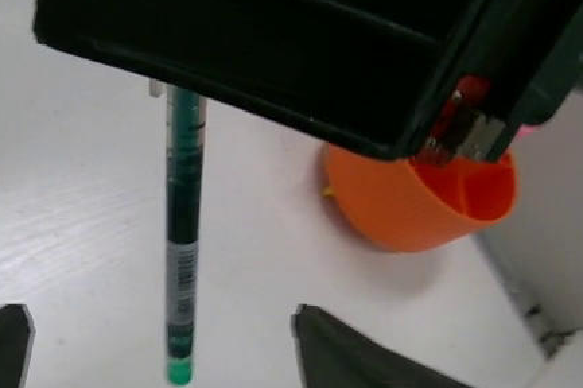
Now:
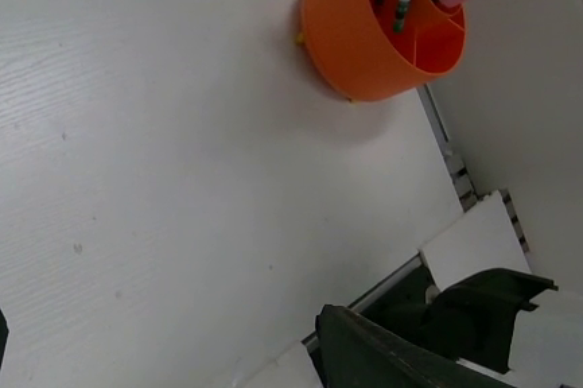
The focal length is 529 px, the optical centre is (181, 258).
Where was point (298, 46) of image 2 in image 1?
[326, 201]
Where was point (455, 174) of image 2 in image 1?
[527, 313]
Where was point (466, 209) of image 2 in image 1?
[549, 355]
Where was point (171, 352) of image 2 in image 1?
out of view
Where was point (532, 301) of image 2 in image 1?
moved
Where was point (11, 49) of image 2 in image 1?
out of view
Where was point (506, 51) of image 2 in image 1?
[561, 178]
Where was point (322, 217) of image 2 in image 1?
out of view
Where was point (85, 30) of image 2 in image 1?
[84, 216]
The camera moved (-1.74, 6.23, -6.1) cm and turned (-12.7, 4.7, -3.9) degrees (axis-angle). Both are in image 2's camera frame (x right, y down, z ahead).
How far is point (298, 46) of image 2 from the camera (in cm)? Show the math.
Match in image 1: (326, 201)
Lens distortion: small
Corrected for the turn = (326, 201) rotated by (12.7, -4.7, 3.9) degrees = (294, 89)
Parallax in y = 89 - 46 = 43 px
Pixels from centre = 89 - 258 = -169 px
Depth = (focal length * move down - pixels from centre * move ahead) / parallax = (529 * 6.23 - (-169) * (-6.1)) / 43 = (3295.67 - 1030.9) / 43 = 2264.77 / 43 = 52.7 cm
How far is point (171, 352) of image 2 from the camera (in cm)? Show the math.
Match in image 1: out of view, so can't triangulate
Depth by eye ≈ 41.0 cm
